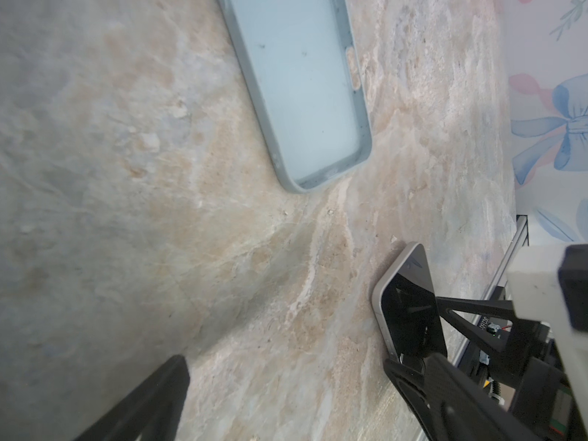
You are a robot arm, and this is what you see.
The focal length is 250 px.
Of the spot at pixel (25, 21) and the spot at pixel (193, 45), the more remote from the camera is the spot at pixel (193, 45).
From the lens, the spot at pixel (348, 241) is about 164 millimeters away.
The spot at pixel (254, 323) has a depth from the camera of 124 millimeters.
